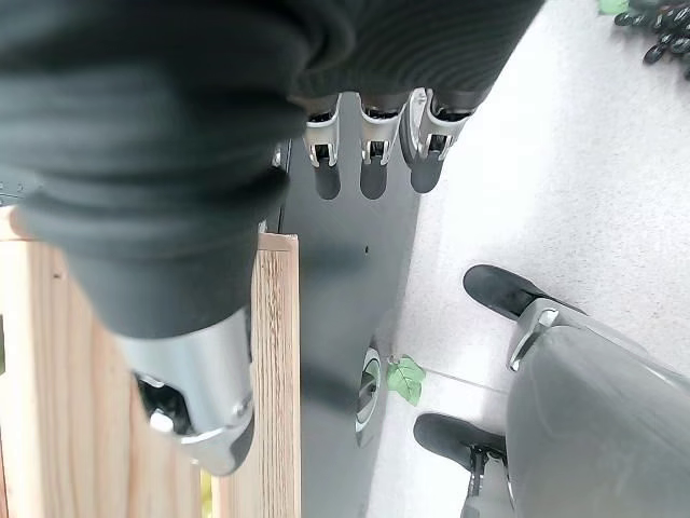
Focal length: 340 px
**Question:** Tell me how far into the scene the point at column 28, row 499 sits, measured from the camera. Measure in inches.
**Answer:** roughly 3.4 inches

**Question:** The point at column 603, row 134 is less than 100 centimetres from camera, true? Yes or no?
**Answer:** yes

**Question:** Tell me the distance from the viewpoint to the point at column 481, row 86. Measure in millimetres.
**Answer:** roughly 92 millimetres

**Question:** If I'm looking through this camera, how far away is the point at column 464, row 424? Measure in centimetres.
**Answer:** roughly 59.0 centimetres

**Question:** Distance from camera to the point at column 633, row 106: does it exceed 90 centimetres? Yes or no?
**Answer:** no

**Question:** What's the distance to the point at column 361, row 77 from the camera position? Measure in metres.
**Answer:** roughly 0.079 metres

